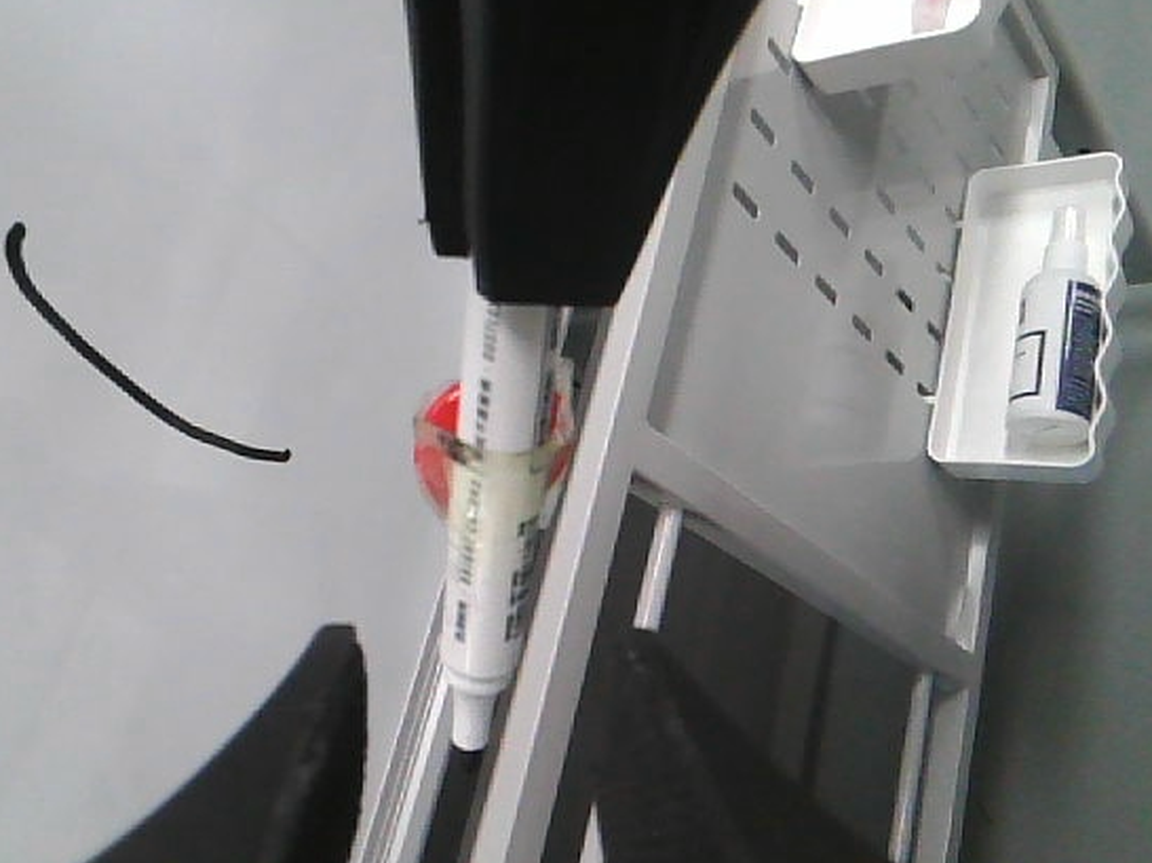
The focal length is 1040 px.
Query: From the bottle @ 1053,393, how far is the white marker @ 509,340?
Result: about 496 millimeters
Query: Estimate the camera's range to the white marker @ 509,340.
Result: about 150 millimeters
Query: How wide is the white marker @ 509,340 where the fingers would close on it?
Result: about 14 millimeters
